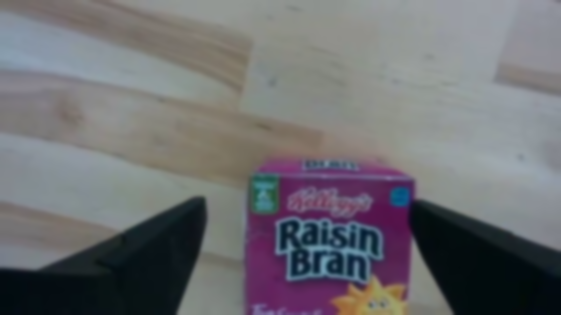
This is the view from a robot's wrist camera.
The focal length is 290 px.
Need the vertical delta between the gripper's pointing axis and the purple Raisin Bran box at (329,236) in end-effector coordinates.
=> down: 2.0 cm
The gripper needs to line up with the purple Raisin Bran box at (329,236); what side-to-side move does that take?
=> right: 1.0 cm
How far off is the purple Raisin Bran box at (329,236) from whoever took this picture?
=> 12.6 cm
